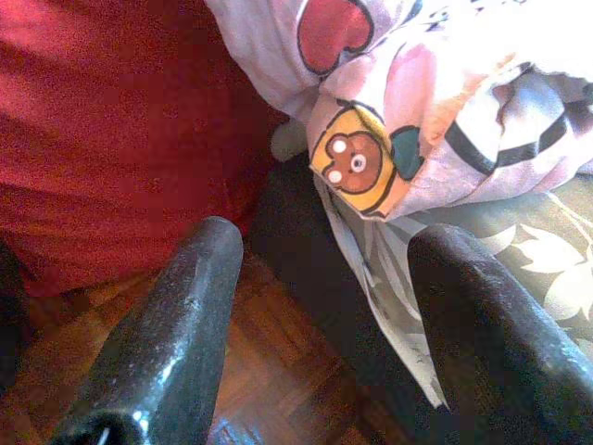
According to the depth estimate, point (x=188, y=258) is 76 mm from the camera.
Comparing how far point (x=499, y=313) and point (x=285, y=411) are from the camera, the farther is point (x=285, y=411).
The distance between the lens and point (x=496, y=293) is 69 mm.
